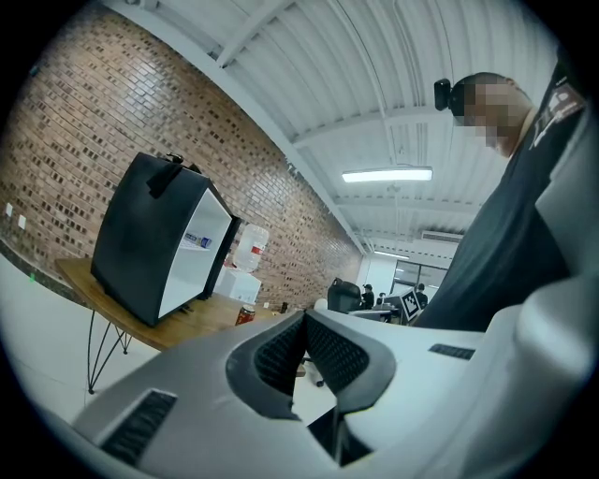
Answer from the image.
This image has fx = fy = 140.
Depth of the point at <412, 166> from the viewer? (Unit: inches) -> Looks like 51.1 inches.
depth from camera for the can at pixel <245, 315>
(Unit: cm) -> It's about 51.8 centimeters away.
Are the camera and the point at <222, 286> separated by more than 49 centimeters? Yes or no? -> yes
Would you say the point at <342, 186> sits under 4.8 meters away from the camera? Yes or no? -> yes
